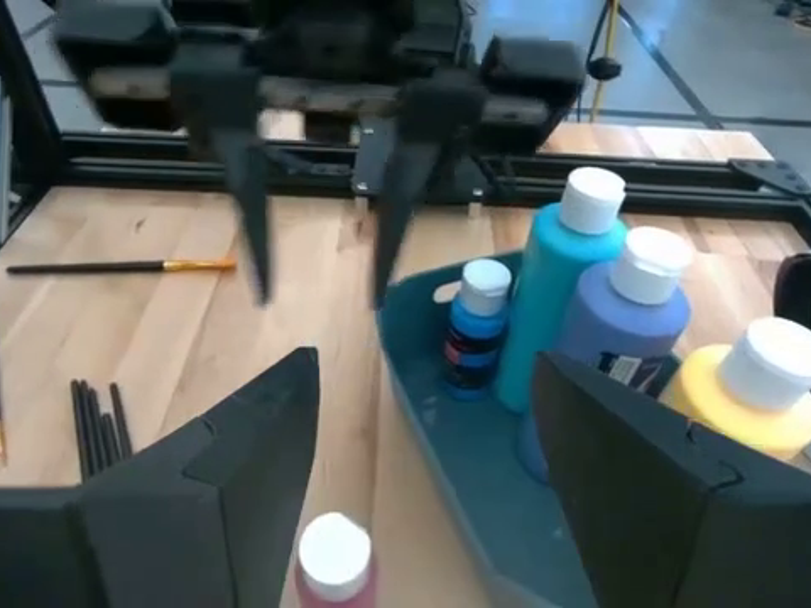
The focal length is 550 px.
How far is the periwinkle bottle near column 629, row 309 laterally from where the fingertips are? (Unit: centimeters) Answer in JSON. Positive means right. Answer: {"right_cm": 9.5}
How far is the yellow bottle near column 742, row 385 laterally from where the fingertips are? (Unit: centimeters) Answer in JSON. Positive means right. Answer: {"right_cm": 11.8}
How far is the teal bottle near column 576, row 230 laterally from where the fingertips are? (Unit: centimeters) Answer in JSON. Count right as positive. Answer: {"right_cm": 8.6}
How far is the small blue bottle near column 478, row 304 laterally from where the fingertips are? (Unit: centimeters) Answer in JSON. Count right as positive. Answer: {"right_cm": 4.4}
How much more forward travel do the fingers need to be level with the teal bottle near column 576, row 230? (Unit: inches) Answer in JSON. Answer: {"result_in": 6.8}
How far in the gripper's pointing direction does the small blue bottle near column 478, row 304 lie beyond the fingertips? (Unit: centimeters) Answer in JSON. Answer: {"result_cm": 19.6}
